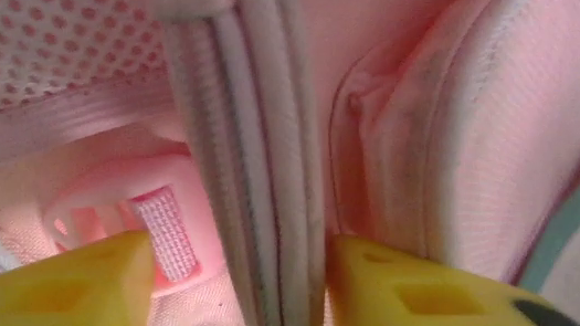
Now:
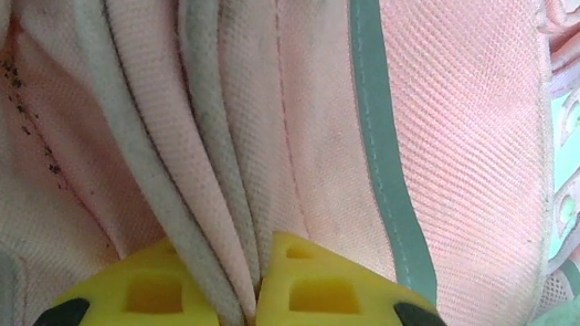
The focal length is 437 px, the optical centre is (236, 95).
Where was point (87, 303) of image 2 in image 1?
on the gripper
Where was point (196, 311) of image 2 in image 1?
on the gripper
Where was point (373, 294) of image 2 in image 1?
on the gripper
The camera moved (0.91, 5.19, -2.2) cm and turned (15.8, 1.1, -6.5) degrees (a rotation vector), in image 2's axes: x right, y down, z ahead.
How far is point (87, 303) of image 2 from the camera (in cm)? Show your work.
Match in image 1: it moves with the camera, so can't triangulate
Depth ≈ 6.4 cm
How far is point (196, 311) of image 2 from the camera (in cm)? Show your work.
Match in image 1: it moves with the camera, so can't triangulate
Depth ≈ 6.2 cm
